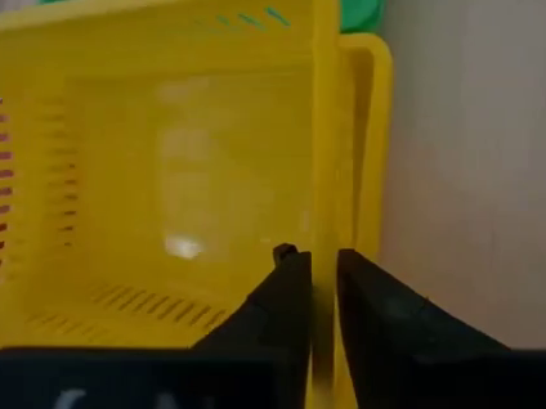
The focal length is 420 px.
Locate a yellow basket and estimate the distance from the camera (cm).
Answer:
(137,157), 18.4 cm

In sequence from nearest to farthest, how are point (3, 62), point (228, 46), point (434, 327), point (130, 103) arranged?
1. point (434, 327)
2. point (228, 46)
3. point (3, 62)
4. point (130, 103)

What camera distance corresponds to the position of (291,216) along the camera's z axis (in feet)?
0.52

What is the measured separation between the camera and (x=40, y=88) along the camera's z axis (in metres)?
0.17

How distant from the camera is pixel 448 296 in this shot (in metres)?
0.17

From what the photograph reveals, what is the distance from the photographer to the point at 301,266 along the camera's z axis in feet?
0.30

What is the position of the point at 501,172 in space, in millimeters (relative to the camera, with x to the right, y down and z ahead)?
(90, -12, 159)

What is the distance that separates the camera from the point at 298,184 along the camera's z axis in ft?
0.51

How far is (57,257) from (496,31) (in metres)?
0.21

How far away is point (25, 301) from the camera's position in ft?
0.57

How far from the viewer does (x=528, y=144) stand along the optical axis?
6.14 inches

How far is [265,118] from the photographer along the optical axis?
6.20 inches

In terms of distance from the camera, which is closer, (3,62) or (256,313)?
(256,313)

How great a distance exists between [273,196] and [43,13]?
0.09 meters

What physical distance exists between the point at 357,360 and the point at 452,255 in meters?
0.10

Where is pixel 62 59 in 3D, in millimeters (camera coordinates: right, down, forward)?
(-77, -53, 155)

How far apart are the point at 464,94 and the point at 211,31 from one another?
0.11 metres

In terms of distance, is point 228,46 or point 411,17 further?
point 411,17
